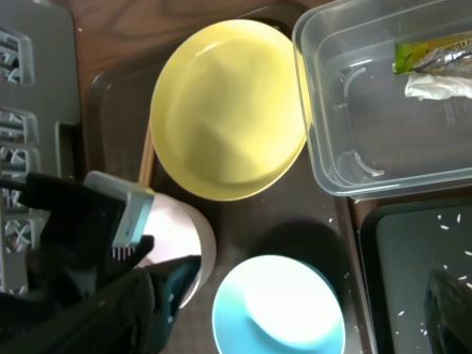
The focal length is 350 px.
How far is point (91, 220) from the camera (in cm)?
21.4
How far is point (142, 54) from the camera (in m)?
0.421
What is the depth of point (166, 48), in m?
0.407
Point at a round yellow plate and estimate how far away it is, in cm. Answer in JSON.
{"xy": [226, 124], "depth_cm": 37.3}
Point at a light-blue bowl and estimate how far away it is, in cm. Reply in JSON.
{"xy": [277, 314], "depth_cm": 33.9}
